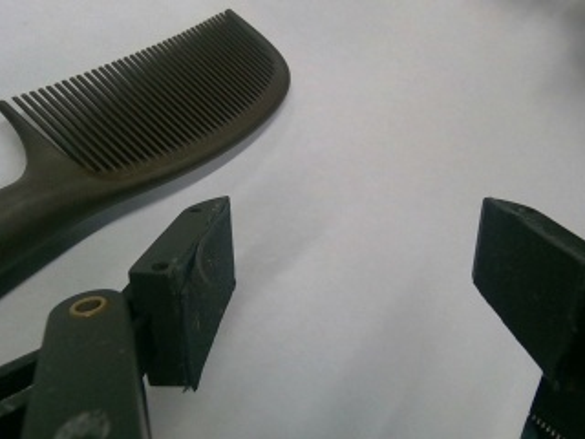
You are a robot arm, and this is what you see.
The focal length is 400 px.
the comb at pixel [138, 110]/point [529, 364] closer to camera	The comb at pixel [138, 110].
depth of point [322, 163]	6.8 inches.
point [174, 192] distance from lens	5.7 inches.
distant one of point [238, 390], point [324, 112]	Point [324, 112].
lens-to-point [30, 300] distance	4.6 inches.
